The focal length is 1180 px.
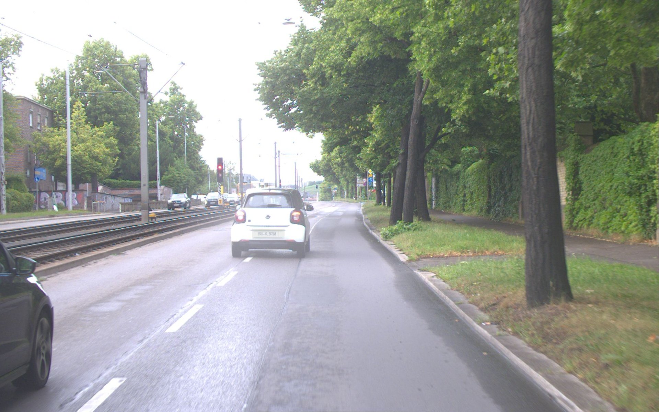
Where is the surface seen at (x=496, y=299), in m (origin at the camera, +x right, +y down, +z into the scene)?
(2.07, 1.18, 14.40)

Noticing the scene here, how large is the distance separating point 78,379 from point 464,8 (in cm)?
2442

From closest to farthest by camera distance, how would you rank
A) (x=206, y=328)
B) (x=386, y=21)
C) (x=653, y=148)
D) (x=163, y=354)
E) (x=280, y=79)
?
(x=163, y=354)
(x=206, y=328)
(x=653, y=148)
(x=386, y=21)
(x=280, y=79)

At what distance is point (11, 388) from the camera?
7.81 metres

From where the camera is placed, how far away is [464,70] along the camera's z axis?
106 ft

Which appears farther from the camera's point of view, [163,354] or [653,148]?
[653,148]

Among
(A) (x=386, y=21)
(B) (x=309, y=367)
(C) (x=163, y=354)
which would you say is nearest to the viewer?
(B) (x=309, y=367)

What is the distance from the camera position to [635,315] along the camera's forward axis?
11.3 metres

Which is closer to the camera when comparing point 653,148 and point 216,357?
point 216,357

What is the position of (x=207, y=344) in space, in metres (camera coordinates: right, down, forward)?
(-1.16, 1.38, 11.41)

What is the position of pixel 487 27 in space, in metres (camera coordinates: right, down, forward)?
(4.28, -4.62, 31.39)

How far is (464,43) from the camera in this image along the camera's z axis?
102ft

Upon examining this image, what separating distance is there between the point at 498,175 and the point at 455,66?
69.5ft

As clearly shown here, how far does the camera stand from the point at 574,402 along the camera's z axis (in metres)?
8.00

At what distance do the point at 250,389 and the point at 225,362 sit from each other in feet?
4.55

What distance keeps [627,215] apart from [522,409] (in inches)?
863

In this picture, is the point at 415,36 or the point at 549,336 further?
the point at 415,36

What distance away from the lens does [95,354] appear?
424 inches

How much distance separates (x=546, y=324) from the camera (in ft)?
37.4

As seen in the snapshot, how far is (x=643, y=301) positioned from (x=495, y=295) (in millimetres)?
2431

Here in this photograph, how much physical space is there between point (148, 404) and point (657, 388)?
3455 mm

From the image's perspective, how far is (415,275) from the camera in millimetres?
20276

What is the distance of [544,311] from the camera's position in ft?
39.3
